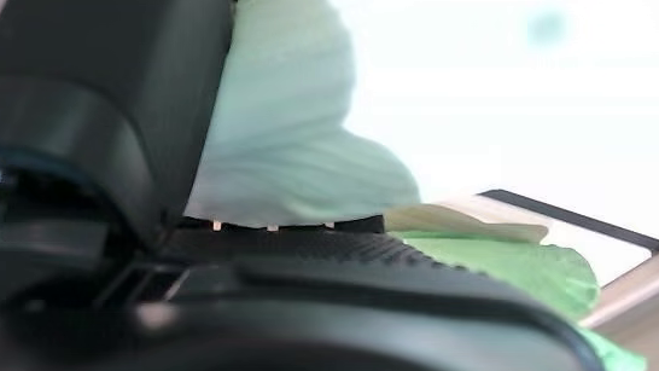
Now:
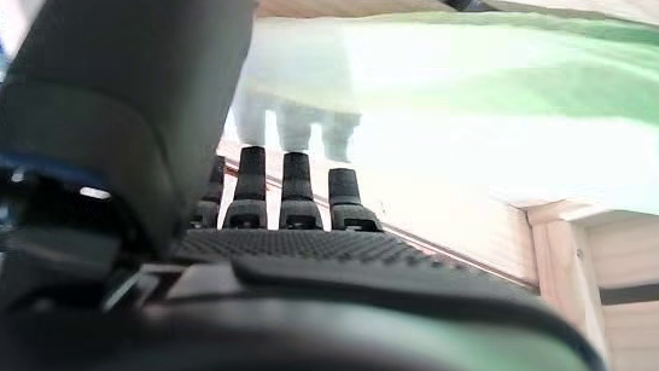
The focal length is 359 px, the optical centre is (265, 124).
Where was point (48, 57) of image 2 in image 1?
on the gripper
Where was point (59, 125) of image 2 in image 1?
on the gripper
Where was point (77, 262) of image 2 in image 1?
on the gripper
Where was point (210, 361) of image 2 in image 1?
on the gripper
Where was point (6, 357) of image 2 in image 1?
on the gripper
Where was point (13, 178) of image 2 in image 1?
on the gripper
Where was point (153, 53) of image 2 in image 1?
on the gripper
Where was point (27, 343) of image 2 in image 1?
on the gripper
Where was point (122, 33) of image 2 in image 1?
on the gripper
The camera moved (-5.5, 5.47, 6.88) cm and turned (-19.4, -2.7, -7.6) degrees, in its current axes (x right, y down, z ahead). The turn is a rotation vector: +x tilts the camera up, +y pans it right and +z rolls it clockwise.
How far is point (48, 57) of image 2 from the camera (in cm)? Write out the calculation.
Match in image 1: it moves with the camera, so can't triangulate
Depth by eye ~ 5.3 cm
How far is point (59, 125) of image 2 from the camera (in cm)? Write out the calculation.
Match in image 1: it moves with the camera, so can't triangulate
Depth by eye ~ 4.8 cm
